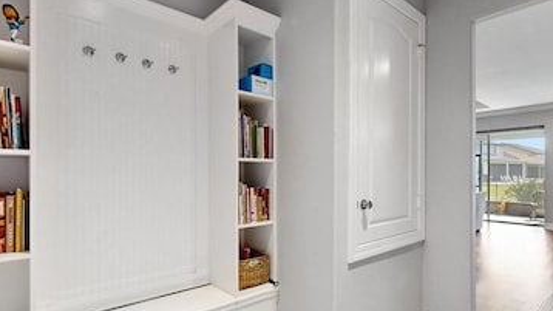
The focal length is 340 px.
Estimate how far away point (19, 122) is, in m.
1.406
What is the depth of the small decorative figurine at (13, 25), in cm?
142.2
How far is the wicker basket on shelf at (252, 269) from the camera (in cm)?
213.8
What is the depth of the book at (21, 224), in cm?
139.6
